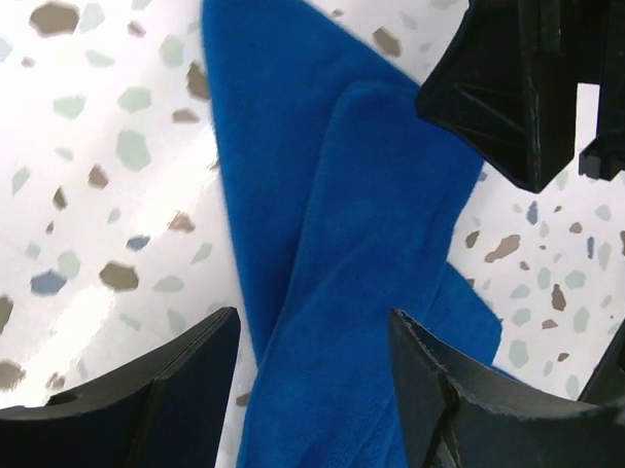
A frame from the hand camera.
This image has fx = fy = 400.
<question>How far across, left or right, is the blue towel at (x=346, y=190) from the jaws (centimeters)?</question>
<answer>Roughly 1.6 cm right.</answer>
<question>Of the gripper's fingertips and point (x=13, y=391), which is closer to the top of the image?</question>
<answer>The gripper's fingertips are nearer the top of the image than point (x=13, y=391).</answer>
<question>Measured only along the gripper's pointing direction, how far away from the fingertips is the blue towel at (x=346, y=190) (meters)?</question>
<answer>The blue towel at (x=346, y=190) is 0.100 m ahead.</answer>
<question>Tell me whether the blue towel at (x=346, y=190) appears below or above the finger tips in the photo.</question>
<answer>The blue towel at (x=346, y=190) appears above the finger tips in the photo.</answer>
